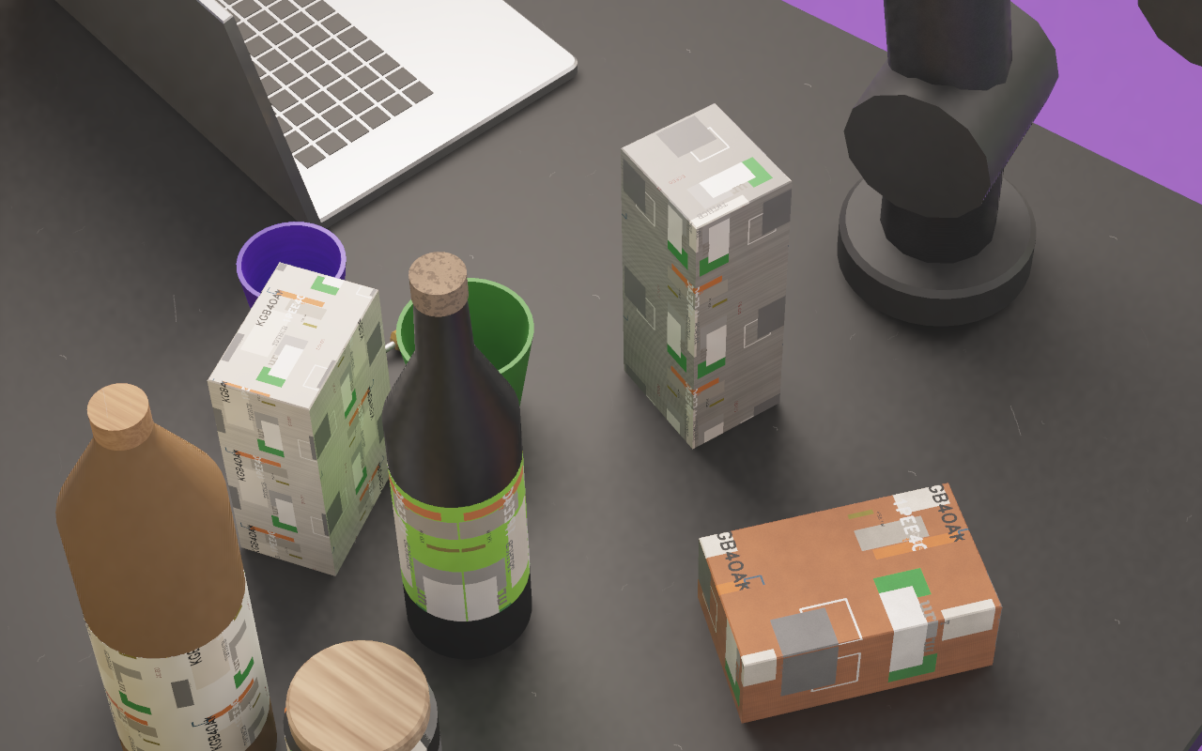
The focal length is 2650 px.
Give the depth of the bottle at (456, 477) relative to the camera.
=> 1.44 m
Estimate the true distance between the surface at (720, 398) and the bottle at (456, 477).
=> 0.27 m
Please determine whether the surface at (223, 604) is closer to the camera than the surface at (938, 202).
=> yes
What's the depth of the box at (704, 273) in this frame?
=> 1.55 m
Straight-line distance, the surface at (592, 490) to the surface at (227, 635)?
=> 0.32 m
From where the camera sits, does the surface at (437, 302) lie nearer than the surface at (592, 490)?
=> yes
